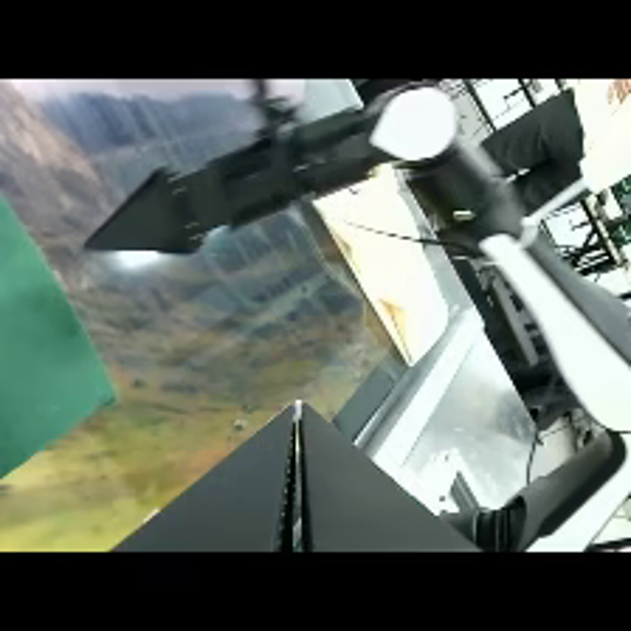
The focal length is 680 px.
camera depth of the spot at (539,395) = 1712 millimetres
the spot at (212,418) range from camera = 641 millimetres
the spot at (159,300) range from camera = 638 millimetres
